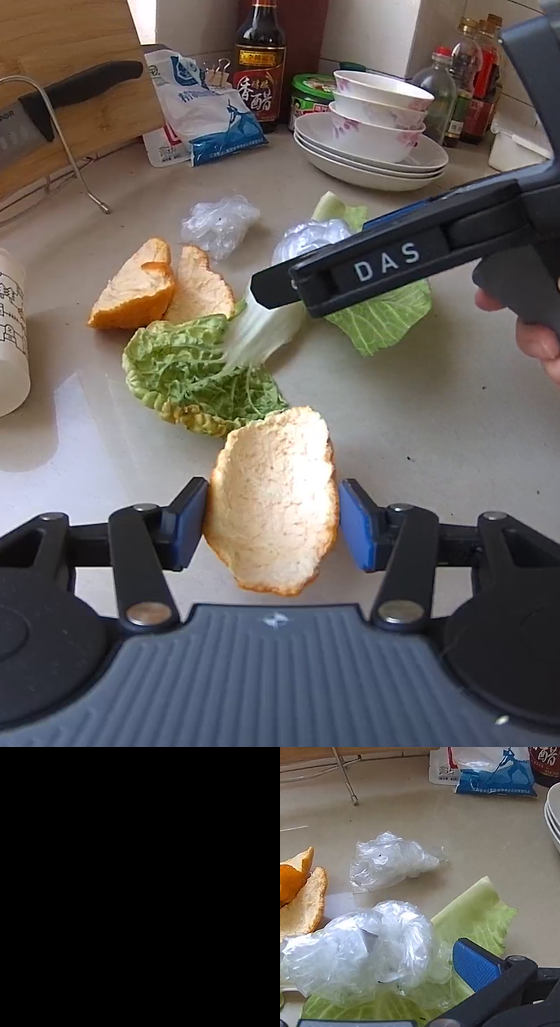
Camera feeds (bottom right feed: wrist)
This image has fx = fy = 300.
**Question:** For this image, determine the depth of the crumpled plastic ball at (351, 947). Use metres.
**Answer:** 0.122 metres

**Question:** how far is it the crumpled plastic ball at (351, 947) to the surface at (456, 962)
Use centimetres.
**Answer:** 4.8 centimetres

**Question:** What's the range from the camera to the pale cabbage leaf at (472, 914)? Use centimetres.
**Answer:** 19.8 centimetres

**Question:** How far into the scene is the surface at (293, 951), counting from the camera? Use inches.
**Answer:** 4.6 inches

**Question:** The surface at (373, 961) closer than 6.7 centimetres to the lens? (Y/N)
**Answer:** N

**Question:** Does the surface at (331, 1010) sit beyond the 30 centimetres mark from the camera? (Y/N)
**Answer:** N

